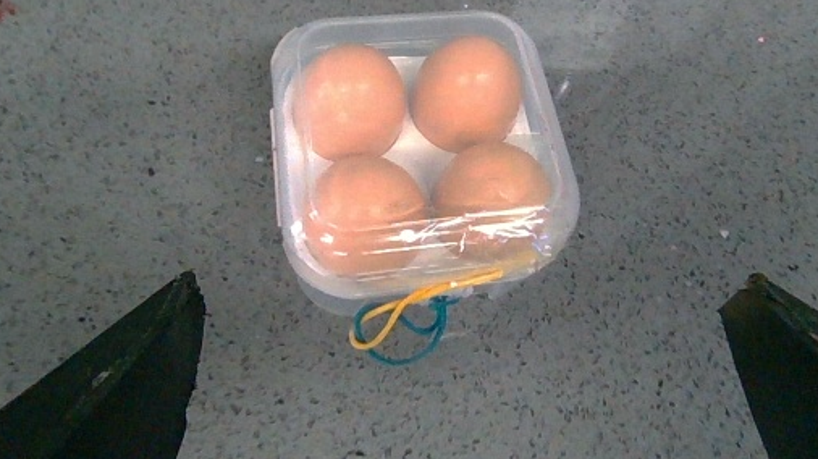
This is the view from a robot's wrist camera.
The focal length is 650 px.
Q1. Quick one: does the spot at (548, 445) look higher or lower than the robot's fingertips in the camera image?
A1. lower

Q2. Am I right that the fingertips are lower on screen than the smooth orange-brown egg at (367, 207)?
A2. yes

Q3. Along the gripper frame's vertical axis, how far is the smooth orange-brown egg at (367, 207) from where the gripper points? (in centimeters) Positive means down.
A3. 4.6

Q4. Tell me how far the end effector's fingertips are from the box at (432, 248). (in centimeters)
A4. 10.3

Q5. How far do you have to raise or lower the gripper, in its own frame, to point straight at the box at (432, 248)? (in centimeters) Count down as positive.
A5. 5.7

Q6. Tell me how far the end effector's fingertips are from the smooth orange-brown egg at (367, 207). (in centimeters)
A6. 10.6

